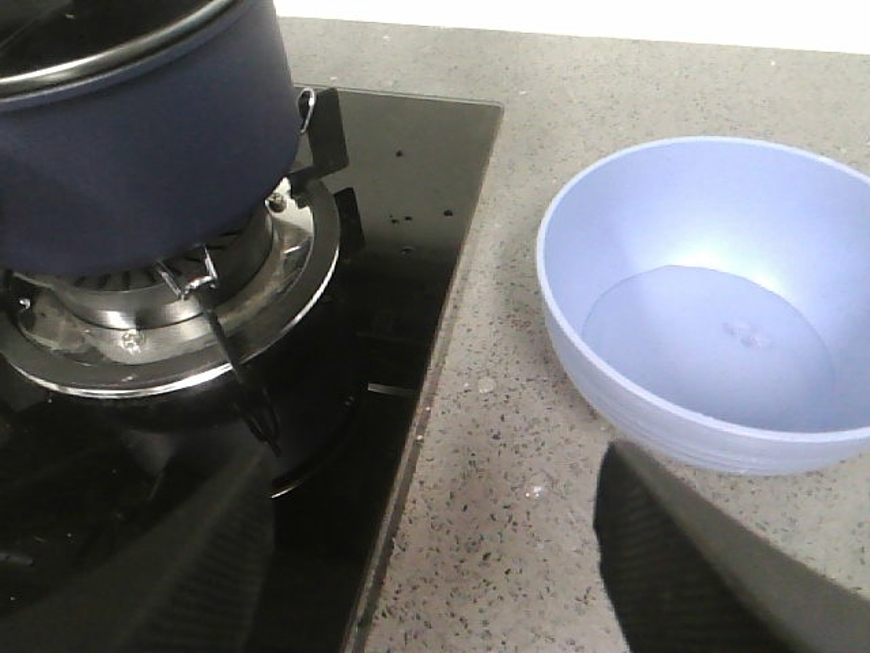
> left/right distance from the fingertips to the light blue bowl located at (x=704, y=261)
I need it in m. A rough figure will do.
Estimate: 0.13 m to the right.
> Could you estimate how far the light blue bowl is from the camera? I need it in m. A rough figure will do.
The depth is 0.32 m.
